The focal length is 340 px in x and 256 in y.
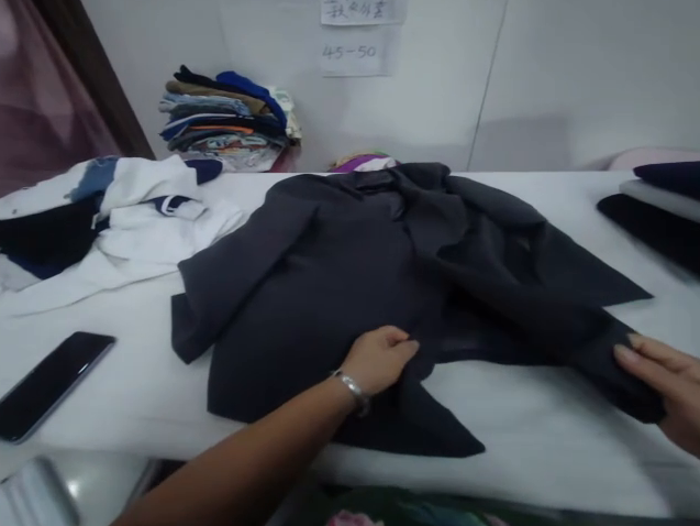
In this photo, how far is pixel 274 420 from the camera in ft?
1.173

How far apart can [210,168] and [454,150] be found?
1.120 meters

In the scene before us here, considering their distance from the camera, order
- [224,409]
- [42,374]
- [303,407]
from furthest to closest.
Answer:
[42,374]
[224,409]
[303,407]

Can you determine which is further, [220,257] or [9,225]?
[9,225]

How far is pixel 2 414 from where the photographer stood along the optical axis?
43.9 cm

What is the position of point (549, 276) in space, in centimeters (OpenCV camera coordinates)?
(29.2, 2.1, 54.2)

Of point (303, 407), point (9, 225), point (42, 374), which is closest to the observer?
point (303, 407)

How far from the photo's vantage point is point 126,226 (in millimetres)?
644

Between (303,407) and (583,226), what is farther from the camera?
(583,226)

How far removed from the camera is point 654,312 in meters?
0.554

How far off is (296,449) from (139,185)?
64.1cm

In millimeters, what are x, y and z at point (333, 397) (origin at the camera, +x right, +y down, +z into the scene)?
(-19, 169, 372)

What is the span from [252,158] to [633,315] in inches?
45.58

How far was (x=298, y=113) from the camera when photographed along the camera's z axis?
1.338m

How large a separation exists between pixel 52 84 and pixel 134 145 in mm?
464

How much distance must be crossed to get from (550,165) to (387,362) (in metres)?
1.670

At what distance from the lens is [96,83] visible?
140.4cm

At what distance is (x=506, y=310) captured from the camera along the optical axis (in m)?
0.483

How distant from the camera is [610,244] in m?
0.669

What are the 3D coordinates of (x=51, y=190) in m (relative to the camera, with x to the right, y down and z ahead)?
(-0.667, -0.210, 0.685)

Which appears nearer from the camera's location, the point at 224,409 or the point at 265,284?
the point at 224,409

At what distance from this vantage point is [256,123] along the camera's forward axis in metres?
1.101

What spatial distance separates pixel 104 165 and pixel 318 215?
51.4cm
